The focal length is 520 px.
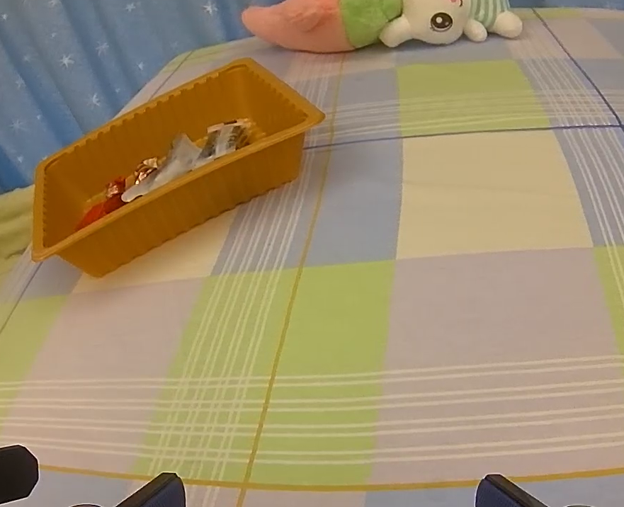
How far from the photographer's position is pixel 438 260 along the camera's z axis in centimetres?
37.3

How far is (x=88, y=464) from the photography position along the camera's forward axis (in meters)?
0.314

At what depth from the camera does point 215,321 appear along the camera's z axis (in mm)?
382

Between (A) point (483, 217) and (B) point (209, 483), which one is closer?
(B) point (209, 483)

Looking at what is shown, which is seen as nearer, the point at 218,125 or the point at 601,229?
the point at 601,229

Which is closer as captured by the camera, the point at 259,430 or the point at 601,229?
the point at 259,430

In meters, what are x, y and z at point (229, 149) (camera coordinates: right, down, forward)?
(-0.080, -0.104, 0.512)

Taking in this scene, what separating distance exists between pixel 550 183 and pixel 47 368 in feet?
1.457

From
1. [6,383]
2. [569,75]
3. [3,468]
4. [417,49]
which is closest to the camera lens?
[3,468]

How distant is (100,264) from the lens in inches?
17.71

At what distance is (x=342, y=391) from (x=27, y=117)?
1.194 metres

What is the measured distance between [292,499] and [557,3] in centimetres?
88.0

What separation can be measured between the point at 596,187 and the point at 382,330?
0.226 meters

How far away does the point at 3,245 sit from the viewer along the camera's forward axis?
1.203 metres

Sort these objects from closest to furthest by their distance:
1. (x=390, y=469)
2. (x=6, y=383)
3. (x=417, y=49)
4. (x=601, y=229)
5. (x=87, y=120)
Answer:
(x=390, y=469)
(x=601, y=229)
(x=6, y=383)
(x=417, y=49)
(x=87, y=120)

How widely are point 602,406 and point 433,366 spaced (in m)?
0.105

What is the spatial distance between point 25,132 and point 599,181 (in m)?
1.259

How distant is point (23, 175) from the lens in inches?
49.03

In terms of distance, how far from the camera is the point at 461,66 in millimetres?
609

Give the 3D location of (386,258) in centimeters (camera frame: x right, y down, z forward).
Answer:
(5.4, 0.3, 38.7)

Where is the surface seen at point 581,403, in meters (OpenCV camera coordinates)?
(0.152, 0.079, 0.261)

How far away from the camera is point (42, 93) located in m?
1.112

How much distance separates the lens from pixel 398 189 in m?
0.447
